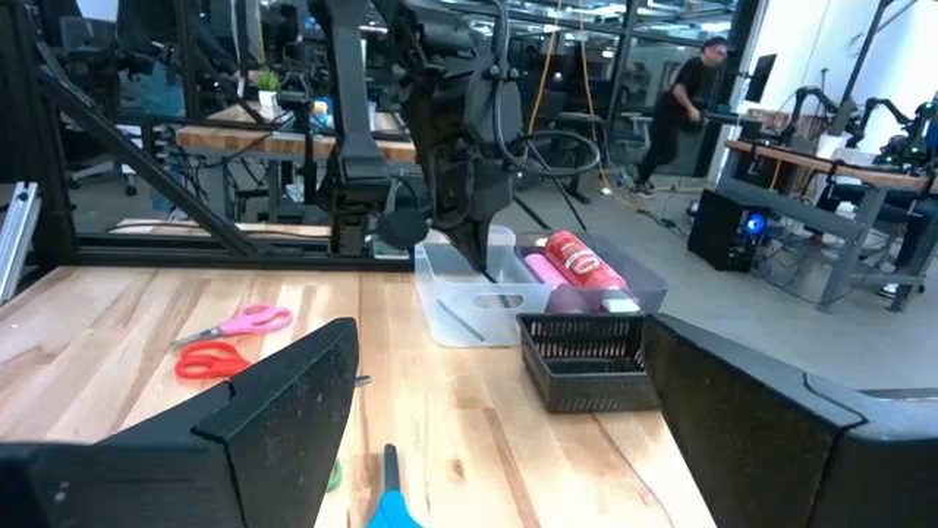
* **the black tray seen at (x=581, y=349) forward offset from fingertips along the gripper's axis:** 0.37 m
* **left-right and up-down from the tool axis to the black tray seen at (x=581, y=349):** Right by 0.12 m, down by 0.22 m
